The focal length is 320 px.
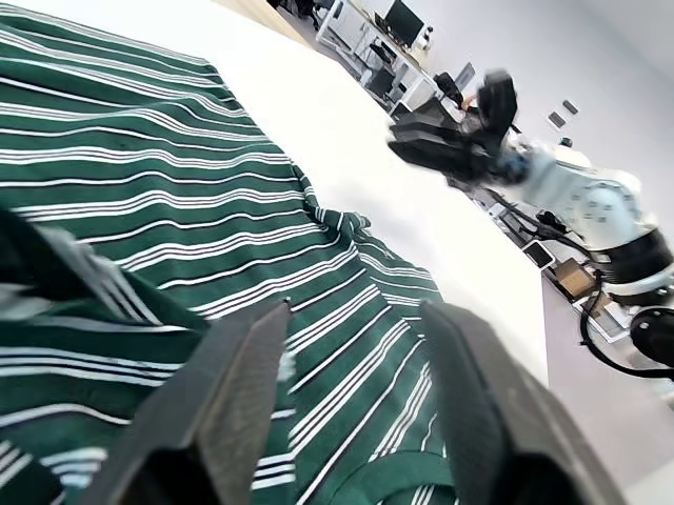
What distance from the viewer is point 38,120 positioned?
17.8 centimetres

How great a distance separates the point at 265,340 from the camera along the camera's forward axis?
8.2 centimetres

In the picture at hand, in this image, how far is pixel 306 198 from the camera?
302mm

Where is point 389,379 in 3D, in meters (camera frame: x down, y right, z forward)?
(0.073, 0.032, 0.223)

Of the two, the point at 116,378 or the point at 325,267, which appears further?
the point at 325,267

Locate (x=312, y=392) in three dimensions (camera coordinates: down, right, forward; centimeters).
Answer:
(6.8, -1.8, 18.4)

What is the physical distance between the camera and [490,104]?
0.289 meters

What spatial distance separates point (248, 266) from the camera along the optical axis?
209mm

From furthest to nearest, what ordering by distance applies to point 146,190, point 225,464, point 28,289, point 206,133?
1. point 206,133
2. point 146,190
3. point 28,289
4. point 225,464

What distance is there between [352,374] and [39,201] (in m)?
0.189

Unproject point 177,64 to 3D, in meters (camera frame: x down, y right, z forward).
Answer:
(-0.210, -0.166, 0.319)

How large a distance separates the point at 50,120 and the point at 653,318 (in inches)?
20.21

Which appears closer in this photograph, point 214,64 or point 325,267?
point 325,267

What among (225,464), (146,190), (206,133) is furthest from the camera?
(206,133)

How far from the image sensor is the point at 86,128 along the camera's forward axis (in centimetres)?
19.6

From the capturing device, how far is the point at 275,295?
0.207 m

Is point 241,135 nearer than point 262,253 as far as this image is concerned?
No

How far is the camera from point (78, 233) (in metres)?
0.154

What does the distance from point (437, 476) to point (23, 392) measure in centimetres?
19.8

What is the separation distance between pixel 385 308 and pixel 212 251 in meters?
0.147

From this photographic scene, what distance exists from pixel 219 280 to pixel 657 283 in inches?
15.82

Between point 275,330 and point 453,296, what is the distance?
12.71 inches

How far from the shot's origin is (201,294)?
0.178 metres
